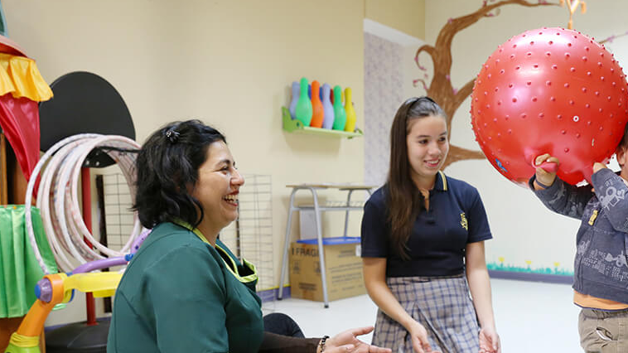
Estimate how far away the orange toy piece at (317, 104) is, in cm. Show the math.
Edge pixels: (317, 80), (316, 127)
Actual span: about 36.3 cm
Span in the image = sqrt((317 - 316)^2 + (127 - 80)^2) = 47 px
Focal length: about 560 px
Depth = focal length * actual span / span in the image = 560 * 36.3 / 47 = 432.5 cm
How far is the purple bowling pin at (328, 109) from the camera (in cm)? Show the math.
Edge pixels: (326, 83), (328, 129)
Actual span: about 36.6 cm
Span in the image = sqrt((328 - 326)^2 + (129 - 83)^2) = 46 px
Depth = focal length * actual span / span in the image = 560 * 36.6 / 46 = 445.6 cm
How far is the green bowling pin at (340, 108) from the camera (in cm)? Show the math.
Edge pixels: (339, 85), (339, 130)
Actual span: about 36.3 cm
Span in the image = 130 - 85 = 45 px
Depth = focal length * actual span / span in the image = 560 * 36.3 / 45 = 451.7 cm
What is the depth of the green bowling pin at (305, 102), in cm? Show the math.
Edge pixels: (306, 78), (303, 125)
Actual span: about 35.5 cm
Span in the image = sqrt((306 - 303)^2 + (125 - 78)^2) = 47 px
Depth = focal length * actual span / span in the image = 560 * 35.5 / 47 = 423.0 cm
